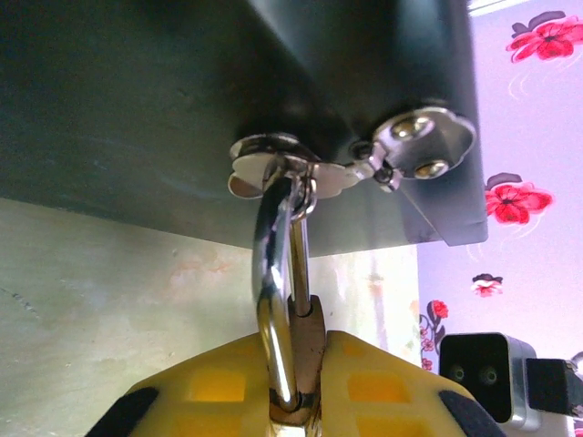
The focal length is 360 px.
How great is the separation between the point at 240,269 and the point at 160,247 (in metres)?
0.047

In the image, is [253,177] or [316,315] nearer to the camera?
[253,177]

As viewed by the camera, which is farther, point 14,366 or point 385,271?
point 385,271

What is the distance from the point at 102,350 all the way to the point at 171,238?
0.138 ft

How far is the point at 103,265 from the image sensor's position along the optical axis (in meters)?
0.105

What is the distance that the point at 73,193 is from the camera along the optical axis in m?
0.083

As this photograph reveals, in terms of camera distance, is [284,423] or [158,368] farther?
[158,368]

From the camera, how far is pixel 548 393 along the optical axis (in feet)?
0.526

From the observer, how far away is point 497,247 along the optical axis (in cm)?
56.9

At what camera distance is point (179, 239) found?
0.132 meters

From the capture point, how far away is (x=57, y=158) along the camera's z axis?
0.066m

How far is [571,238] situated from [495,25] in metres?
0.386

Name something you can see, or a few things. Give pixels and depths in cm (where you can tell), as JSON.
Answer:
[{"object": "dark box", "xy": [138, 101]}, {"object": "padlock", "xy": [308, 351], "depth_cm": 8.1}, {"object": "metal latch", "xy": [291, 172], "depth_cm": 6.2}]

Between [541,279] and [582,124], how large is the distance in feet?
0.808

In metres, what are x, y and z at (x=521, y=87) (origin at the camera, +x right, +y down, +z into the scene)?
(0.382, -0.216, 0.588)

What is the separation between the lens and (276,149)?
59mm

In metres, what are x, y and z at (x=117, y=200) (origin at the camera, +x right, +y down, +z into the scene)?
(-0.043, -0.004, 0.088)

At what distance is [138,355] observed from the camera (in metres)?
0.113
